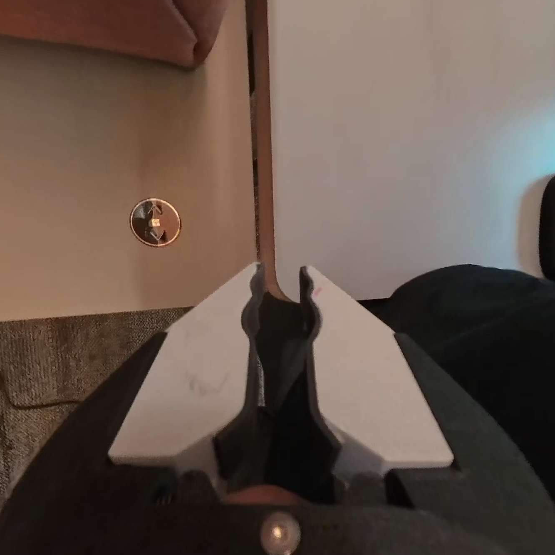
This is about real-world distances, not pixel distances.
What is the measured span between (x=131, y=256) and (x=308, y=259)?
0.422 ft

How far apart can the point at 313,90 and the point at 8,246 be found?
232 millimetres

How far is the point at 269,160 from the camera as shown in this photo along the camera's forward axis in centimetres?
24.6

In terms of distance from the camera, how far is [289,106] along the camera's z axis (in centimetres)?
24.7

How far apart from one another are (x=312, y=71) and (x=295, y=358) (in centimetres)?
21.4

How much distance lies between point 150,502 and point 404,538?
0.041 m

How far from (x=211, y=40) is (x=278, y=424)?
25.7 centimetres

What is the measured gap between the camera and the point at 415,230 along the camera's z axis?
0.292m

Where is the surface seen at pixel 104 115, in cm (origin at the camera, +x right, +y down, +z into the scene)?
(-11.7, -10.8, 23.8)

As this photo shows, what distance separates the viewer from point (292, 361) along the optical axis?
0.868 feet

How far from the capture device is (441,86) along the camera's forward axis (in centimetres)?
29.9

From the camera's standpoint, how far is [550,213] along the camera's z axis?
0.347 meters

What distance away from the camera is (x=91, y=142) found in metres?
0.236

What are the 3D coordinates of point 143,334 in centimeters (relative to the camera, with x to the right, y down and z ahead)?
(-37.7, 16.8, 94.3)

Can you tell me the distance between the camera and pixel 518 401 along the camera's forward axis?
15.4cm

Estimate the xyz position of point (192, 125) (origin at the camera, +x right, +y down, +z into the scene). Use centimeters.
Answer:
(-6.3, -11.0, 25.9)

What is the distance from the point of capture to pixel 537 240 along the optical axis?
0.355 metres
